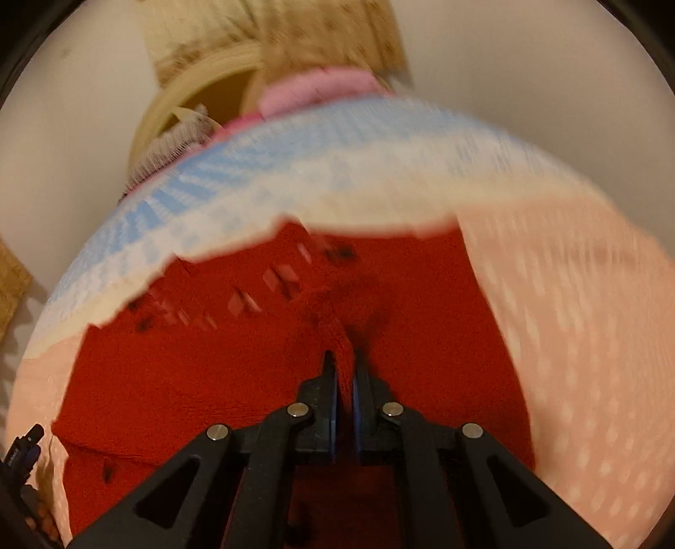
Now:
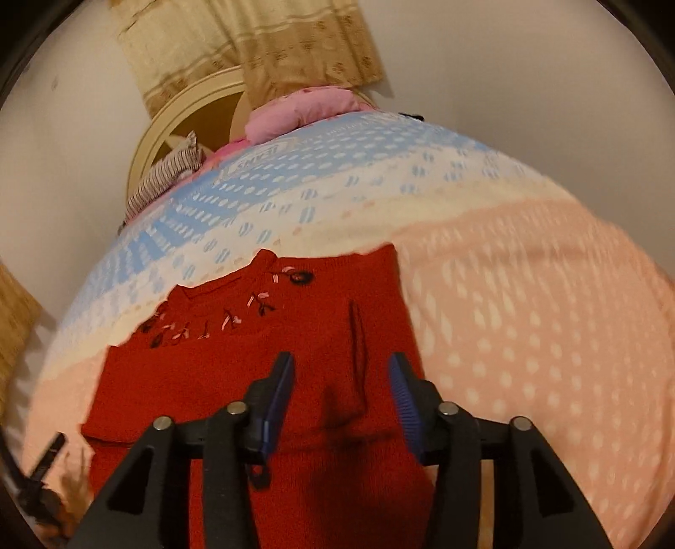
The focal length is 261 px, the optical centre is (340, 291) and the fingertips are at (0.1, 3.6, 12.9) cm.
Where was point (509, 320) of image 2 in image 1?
[589, 324]
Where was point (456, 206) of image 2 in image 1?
[512, 192]
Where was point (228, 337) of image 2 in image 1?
[241, 321]
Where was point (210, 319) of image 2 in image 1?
[217, 299]
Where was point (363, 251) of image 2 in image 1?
[418, 231]
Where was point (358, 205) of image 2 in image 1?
[400, 180]
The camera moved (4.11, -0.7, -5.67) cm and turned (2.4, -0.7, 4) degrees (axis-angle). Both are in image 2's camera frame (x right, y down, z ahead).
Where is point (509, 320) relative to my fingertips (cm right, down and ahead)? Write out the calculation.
Same point in image 1: (589, 324)
Lens distortion: too large to triangulate
Depth by eye: about 16.6 cm
Right of the camera: about 12.7 cm
Down from the camera: about 2.2 cm
From the fingertips = (right, down, depth) - fingertips = (12.7, 2.2, 16.6) - (0.1, 3.6, 12.9) = (12.6, -1.4, 3.7) cm
Between the fingers? no
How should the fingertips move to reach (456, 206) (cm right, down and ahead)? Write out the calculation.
Same point in image 1: (512, 192)
Lens distortion: too large to triangulate
Depth by eye: about 28.0 cm
Right of the camera: about 14.0 cm
Down from the camera: about -10.1 cm
From the fingertips = (right, down, depth) - fingertips = (14.0, -10.1, 28.0) - (0.1, 3.6, 12.9) = (13.9, -13.7, 15.1) cm
Between the fingers? no
